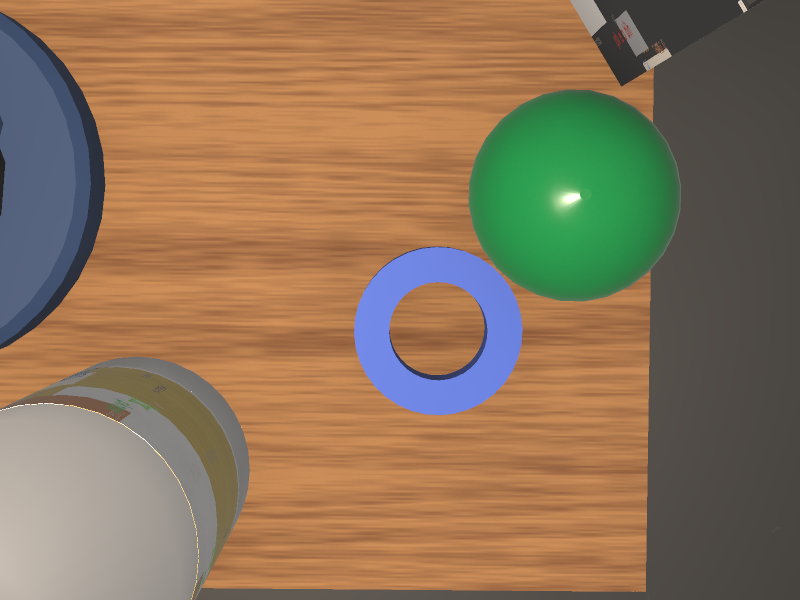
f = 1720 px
Question: Quick check: the roll of tape wider than 8cm?
a) No b) Yes
Answer: a) No

Question: check: width of the ball < 3cm?
a) No b) Yes
Answer: a) No

Question: Need depth of the ball from the camera.
a) 50.9cm b) 107.9cm
Answer: a) 50.9cm

Question: Distance of the roll of tape from the lens?
a) 78.5cm b) 55.9cm
Answer: b) 55.9cm

